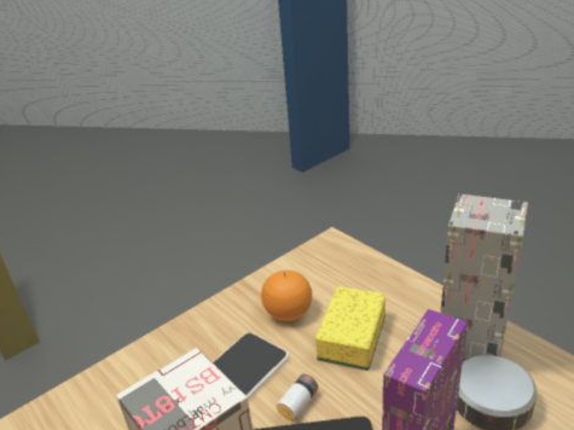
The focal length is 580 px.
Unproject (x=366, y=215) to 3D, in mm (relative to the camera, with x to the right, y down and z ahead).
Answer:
(365, 5, 2686)

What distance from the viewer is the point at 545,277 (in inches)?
87.76

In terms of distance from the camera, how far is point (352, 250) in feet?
2.992

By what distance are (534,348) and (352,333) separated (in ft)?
0.734

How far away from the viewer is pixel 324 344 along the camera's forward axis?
0.702 metres

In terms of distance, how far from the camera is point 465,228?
1.959 feet

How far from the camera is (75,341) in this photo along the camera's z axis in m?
2.124

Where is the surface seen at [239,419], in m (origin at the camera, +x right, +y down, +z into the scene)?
(-0.035, 0.151, 0.422)

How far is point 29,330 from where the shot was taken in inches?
81.98

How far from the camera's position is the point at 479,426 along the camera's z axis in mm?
619

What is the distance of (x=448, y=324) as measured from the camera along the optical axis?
0.519 meters

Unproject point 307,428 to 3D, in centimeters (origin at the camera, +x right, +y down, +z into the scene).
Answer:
(2.3, 23.4, 62.9)

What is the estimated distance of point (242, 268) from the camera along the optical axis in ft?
7.940
